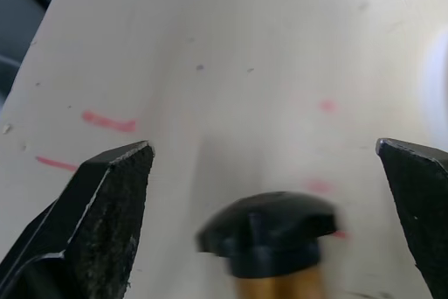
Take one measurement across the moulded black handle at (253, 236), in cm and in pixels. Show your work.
Real span ≈ 4.8 cm
Edges: (198, 244), (336, 225)
Span in pixels = √((336 − 198)² + (244 − 225)²) = 139 px
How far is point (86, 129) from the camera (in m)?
0.131
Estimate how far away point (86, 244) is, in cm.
6.2
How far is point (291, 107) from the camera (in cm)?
14.7
